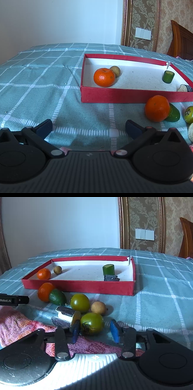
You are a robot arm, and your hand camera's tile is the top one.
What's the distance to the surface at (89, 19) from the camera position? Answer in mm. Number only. 699
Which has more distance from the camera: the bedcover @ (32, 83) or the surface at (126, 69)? surface at (126, 69)
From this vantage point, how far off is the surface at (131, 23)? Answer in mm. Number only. 701
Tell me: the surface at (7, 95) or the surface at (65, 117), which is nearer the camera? surface at (65, 117)
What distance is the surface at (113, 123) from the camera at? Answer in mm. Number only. 160
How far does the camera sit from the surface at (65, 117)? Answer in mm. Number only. 163
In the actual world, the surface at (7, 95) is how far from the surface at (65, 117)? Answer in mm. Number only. 157
